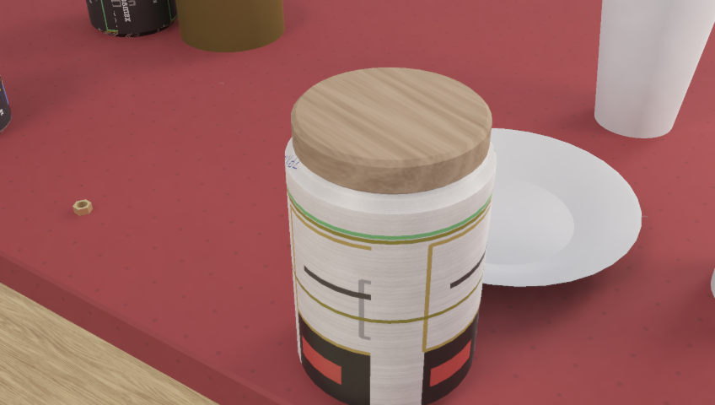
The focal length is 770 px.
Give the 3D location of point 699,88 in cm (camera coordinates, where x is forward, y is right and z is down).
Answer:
(61.4, 27.1, -9.1)

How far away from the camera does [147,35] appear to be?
0.70m

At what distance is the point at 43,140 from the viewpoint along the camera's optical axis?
553mm

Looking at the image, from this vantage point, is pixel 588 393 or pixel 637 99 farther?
pixel 637 99

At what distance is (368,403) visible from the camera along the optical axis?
0.34m

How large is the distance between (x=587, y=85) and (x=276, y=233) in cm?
30.1

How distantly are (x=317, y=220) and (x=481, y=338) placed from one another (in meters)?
0.14

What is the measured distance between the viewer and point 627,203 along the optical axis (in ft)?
1.49

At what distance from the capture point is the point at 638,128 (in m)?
0.55

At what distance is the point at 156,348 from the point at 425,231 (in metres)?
0.18

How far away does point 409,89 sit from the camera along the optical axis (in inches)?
12.60

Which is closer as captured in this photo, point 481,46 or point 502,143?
point 502,143

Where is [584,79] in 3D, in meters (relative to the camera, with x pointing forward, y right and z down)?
(0.627, 0.184, -0.099)

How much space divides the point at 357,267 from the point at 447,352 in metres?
0.07

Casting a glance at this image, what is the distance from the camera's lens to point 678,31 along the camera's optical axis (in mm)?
495

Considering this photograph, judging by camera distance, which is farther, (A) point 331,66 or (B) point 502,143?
(A) point 331,66

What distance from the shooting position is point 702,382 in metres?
0.37
